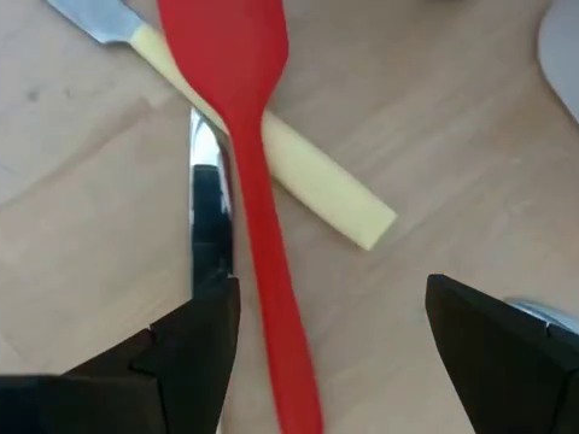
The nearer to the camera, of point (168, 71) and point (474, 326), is point (474, 326).
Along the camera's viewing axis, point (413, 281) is 16.1 cm out.
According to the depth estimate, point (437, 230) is 16.1 cm from the camera.
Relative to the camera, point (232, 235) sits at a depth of 15.0 cm.
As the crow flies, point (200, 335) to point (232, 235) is 7.7 cm.
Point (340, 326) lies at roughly 15.9 cm from the camera.
